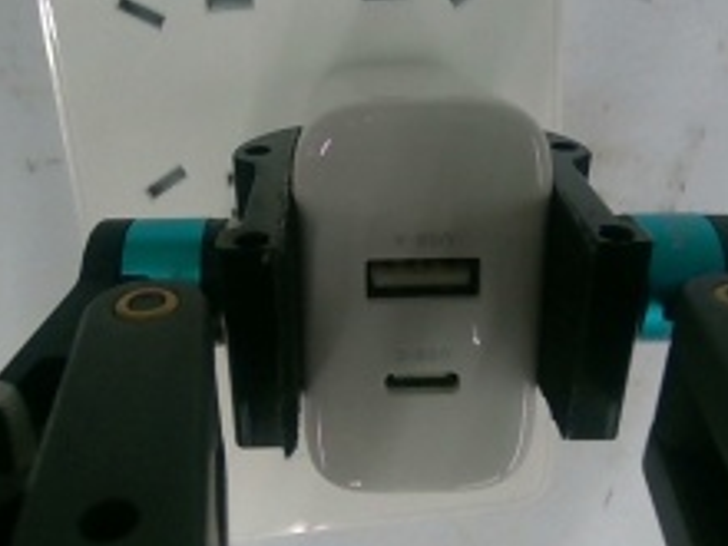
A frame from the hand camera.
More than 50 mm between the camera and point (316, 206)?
yes

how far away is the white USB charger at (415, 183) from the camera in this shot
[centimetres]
Maybe 8.4 cm.

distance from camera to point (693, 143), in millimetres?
It's about 163 mm away.

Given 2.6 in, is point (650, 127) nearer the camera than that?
no

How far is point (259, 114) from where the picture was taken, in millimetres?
Depth: 121 mm.

